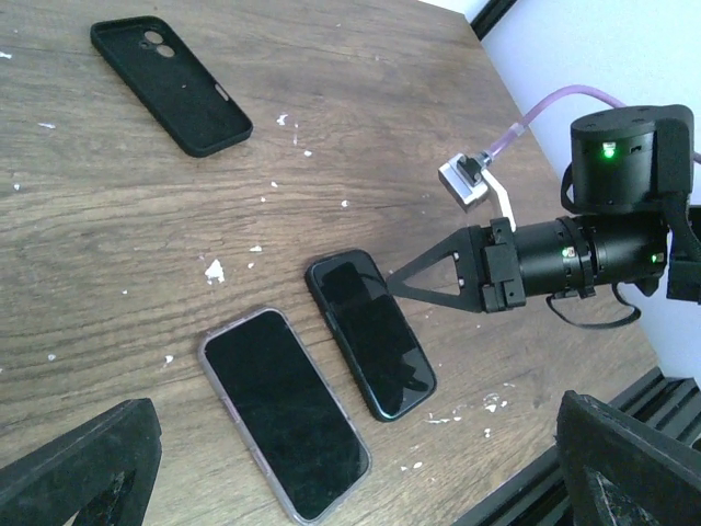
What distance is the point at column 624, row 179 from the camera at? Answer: 275 mm.
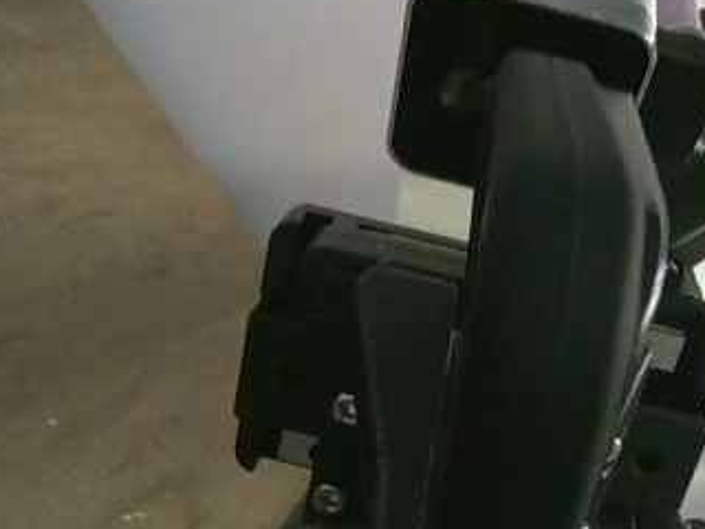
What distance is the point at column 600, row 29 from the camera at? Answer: 133 mm.
